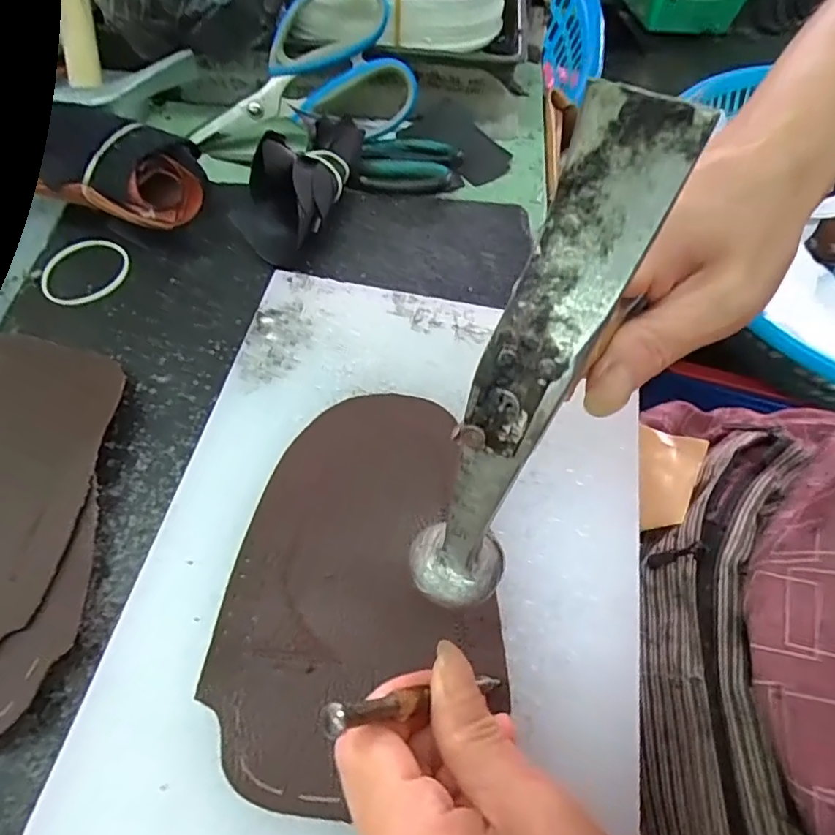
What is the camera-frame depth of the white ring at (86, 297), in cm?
33.7
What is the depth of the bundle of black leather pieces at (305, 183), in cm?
36.1
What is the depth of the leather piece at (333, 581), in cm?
22.9
